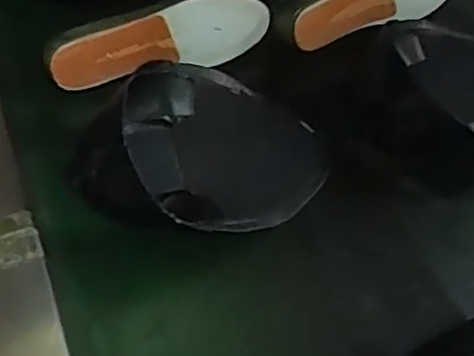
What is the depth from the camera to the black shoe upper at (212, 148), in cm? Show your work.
Edges: (124, 146), (322, 146)
True span parallel to the image plane ≈ 19.5 cm
Span in the image = 322 - 124 = 198 px
Focal length ≈ 670 px
Distance = focal length · true span / span in the image = 670 · 19.5 / 198 = 66.0 cm
